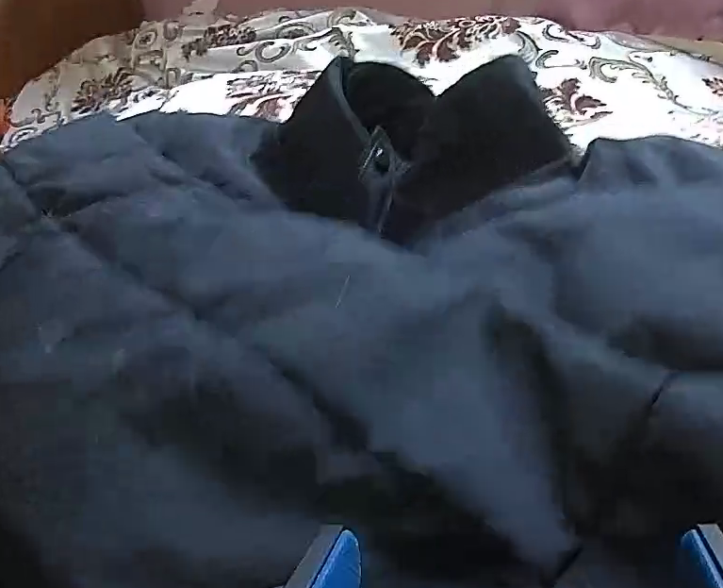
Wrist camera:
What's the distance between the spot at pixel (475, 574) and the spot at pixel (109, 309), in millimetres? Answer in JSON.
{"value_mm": 151}
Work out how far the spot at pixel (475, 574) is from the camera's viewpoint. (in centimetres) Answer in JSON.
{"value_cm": 12.0}
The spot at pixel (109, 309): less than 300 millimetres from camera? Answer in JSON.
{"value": true}
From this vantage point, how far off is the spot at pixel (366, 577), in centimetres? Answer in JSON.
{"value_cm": 12.7}
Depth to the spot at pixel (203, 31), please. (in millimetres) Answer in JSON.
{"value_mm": 1042}
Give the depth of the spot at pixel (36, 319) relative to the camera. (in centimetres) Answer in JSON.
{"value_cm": 20.1}
